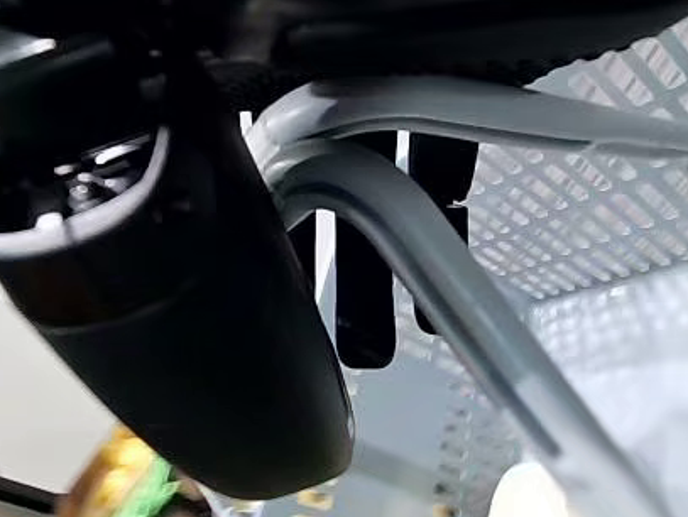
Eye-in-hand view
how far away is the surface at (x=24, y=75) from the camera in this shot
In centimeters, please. Around 5 cm.
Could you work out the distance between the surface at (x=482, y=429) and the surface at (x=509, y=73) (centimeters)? Around 36 cm.
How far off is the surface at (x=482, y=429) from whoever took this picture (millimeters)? Around 386 mm.
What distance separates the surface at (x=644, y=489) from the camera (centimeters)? Around 10 cm.
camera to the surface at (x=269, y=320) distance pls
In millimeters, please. Around 68 mm.
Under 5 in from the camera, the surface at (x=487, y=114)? Yep.
